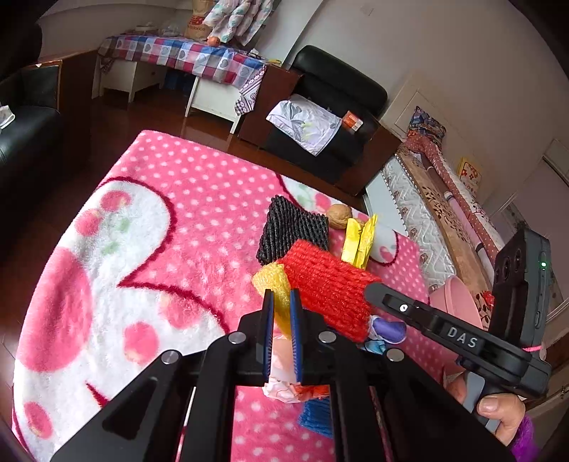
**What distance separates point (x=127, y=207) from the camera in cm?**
17.5

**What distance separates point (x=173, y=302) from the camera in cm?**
15.5

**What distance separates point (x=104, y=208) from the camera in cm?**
15.9

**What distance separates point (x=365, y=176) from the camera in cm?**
133.8

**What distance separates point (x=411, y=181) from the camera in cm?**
99.6

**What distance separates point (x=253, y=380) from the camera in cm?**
6.6

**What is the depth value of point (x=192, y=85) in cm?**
136.0

